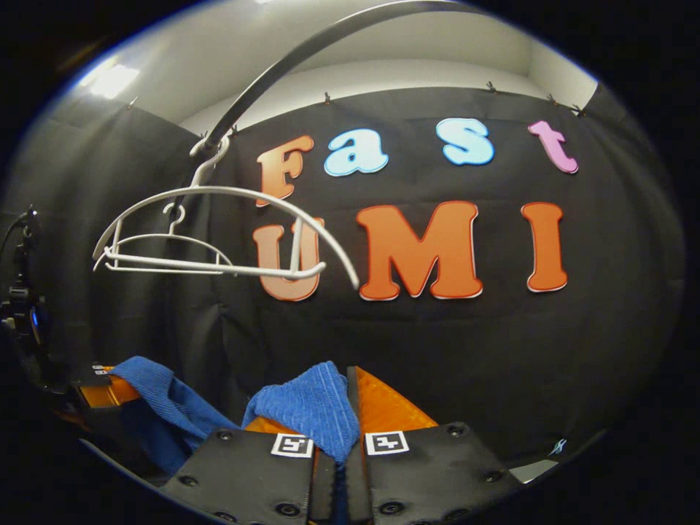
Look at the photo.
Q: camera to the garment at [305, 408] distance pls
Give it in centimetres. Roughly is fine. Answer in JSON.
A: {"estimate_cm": 8}
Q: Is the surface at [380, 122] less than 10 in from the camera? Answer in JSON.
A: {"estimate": false}
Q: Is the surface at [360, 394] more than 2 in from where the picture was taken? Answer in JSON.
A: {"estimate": true}
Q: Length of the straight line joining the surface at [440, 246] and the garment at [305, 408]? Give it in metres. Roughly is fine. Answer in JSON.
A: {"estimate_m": 0.65}
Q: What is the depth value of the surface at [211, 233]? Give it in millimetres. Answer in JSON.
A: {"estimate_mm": 1004}
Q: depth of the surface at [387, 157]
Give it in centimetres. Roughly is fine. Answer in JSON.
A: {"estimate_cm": 75}
